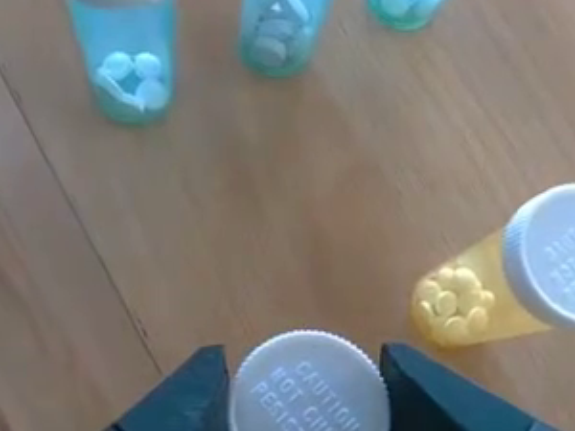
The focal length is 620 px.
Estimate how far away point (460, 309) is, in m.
0.155
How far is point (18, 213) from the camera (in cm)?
31.0
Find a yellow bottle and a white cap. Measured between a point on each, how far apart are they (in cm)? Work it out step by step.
Yellow bottle: pixel (558, 272), depth ≈ 10.9 cm
White cap: pixel (307, 399), depth ≈ 10.1 cm
Gap in the image plane ≈ 4.9 cm
Depth gap = 10.9 − 10.1 = 0.8 cm
Total distance = √(gap in the image plane² + depth gap²) = √(4.9² + 0.8²) = 5.0 cm
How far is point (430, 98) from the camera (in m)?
0.188
